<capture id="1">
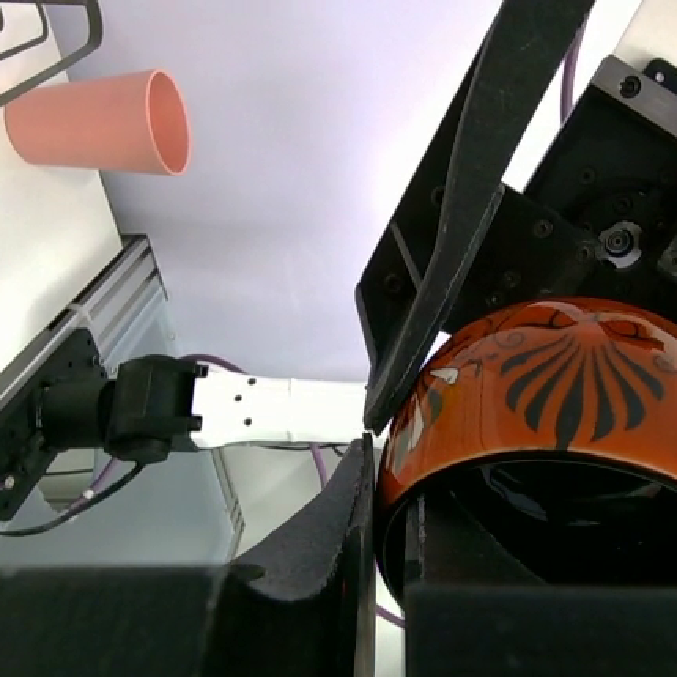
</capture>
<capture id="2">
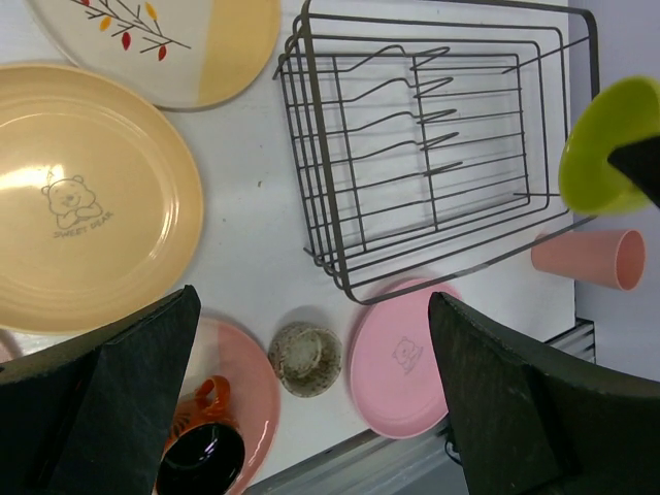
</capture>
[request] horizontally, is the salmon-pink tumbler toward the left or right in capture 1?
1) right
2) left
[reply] 2) left
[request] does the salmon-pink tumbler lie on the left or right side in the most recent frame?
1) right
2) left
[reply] 1) right
